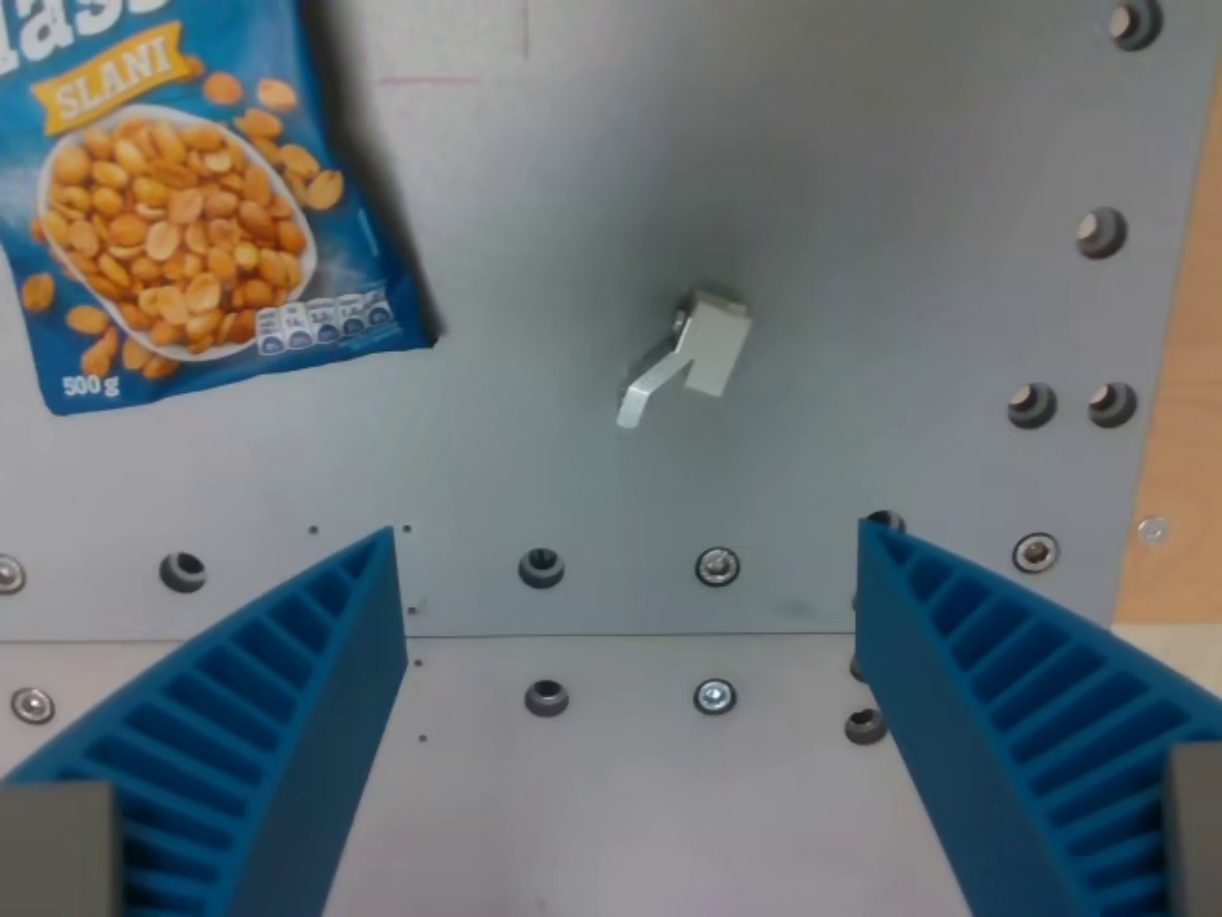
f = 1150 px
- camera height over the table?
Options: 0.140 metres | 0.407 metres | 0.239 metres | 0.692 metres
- 0.407 metres
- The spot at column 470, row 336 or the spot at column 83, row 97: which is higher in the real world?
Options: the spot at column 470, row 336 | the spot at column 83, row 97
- the spot at column 83, row 97
